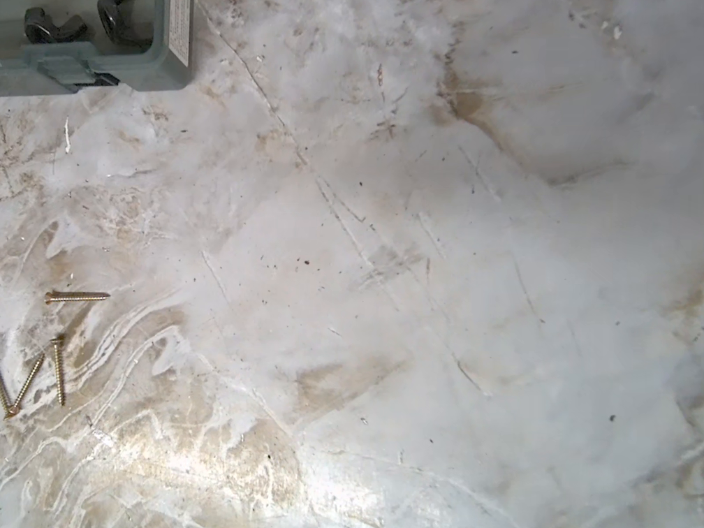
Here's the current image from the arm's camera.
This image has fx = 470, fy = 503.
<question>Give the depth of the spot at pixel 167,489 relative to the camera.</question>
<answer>The camera is 24.8 cm from the spot at pixel 167,489.</answer>
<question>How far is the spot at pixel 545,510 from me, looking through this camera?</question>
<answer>I'd say 24.0 cm.</answer>
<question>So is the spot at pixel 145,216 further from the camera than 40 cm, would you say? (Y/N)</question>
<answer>N</answer>
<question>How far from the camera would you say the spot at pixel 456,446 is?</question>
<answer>About 24.2 cm.</answer>
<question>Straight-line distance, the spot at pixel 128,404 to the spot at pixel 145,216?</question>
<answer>About 10.3 cm apart.</answer>
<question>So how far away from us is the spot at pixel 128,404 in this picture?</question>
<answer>About 24.9 cm from the camera.</answer>
